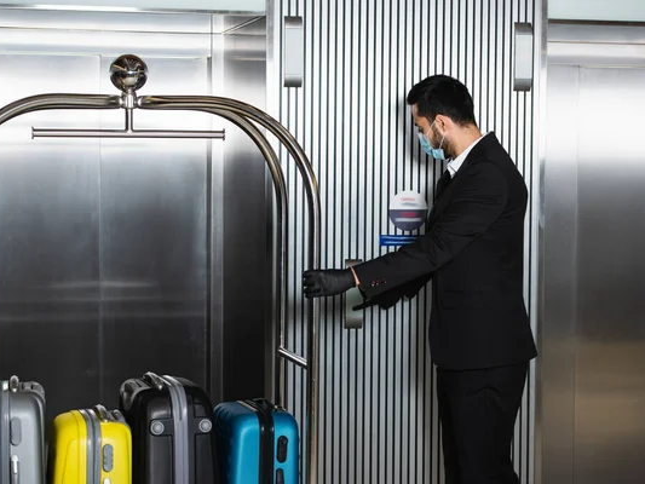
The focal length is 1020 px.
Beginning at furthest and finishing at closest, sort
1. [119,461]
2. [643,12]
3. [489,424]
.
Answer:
1. [643,12]
2. [489,424]
3. [119,461]

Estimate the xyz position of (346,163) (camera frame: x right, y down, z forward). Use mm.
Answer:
(102, -330, 4329)

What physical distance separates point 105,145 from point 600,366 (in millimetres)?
2570

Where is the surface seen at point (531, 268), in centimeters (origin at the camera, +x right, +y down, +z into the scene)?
(92, 11, 450)

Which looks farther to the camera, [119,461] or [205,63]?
[205,63]

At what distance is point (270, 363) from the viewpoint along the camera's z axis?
4295 mm

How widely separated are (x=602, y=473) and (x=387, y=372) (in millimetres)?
1332

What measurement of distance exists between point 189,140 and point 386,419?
1.58 meters

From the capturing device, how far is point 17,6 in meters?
4.06

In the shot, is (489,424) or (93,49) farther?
(93,49)

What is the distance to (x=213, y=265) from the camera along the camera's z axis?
4793mm

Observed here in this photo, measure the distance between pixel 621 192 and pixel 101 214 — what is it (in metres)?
2.46

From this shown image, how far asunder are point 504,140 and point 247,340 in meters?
1.43

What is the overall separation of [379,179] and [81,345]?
1.57 meters

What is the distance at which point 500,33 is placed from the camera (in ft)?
14.5

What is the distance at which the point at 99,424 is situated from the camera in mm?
3139

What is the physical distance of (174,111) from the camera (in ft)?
15.5

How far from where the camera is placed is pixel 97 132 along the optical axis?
3.31 m

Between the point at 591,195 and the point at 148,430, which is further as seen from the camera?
the point at 591,195

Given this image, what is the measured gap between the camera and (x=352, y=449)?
4427 millimetres

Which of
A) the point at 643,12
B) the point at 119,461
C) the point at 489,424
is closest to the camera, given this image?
the point at 119,461

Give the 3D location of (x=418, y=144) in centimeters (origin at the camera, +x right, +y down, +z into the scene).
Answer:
(41, -42, 440)

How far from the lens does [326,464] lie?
4391 mm
